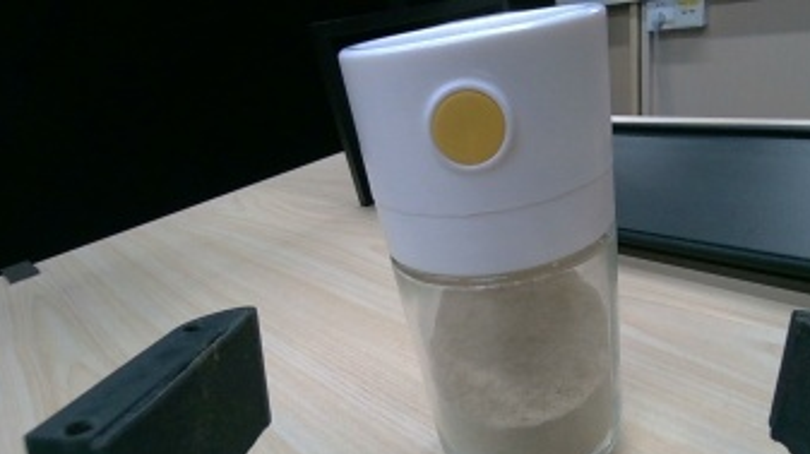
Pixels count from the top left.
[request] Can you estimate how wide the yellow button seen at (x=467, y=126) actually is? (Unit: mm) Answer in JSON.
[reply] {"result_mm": 15}
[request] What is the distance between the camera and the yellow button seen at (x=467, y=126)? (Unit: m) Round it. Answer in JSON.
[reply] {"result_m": 0.11}
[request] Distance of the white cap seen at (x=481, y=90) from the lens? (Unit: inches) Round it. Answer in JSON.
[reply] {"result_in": 4}
